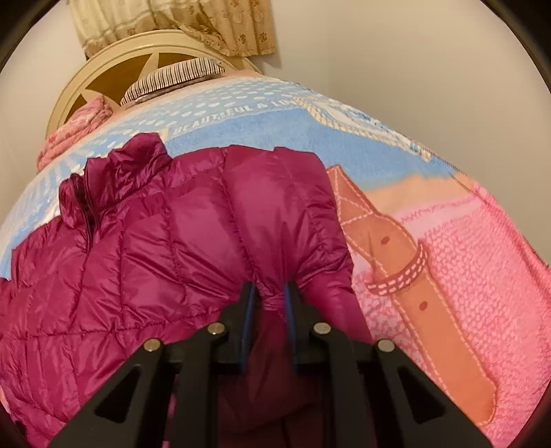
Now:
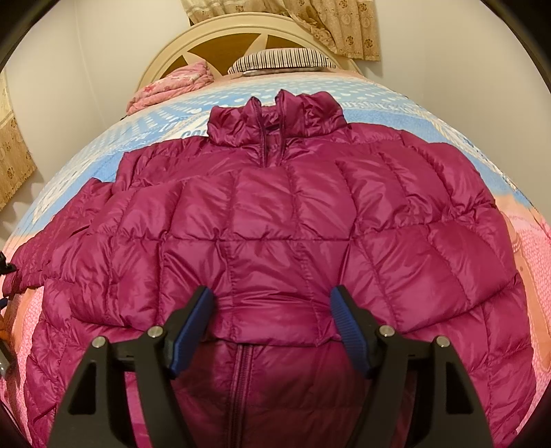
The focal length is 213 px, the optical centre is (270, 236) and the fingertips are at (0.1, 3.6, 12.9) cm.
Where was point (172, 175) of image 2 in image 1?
[35, 274]
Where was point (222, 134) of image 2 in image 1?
[65, 215]
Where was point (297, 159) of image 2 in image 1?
[108, 234]
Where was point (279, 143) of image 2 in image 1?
[96, 220]
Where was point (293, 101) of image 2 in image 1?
[96, 168]
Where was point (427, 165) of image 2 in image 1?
[221, 206]
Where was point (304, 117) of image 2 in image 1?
[113, 179]
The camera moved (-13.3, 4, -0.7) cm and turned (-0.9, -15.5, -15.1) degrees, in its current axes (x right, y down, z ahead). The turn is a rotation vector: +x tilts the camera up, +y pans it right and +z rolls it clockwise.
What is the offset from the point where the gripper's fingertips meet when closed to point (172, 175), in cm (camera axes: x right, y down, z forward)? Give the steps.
In image 1: (35, 274)
Lens distortion: too large to triangulate
Depth by eye ≈ 21.3 cm
Right of the camera ≈ -10.9 cm
Down from the camera ≈ -6.7 cm
Offset = (right, down, depth) - fingertips = (-10.9, -6.7, 21.3) - (0.1, 3.6, 12.9) = (-11.0, -10.3, 8.4) cm
Would the fingertips close on that exact spot? no
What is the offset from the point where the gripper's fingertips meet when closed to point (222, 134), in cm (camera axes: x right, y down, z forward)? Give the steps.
In image 1: (65, 215)
Lens distortion: too large to triangulate
Depth by eye ≈ 25.2 cm
Right of the camera ≈ -6.3 cm
Down from the camera ≈ -13.4 cm
Offset = (right, down, depth) - fingertips = (-6.3, -13.4, 25.2) - (0.1, 3.6, 12.9) = (-6.4, -17.0, 12.3) cm
Would the fingertips close on that exact spot? no
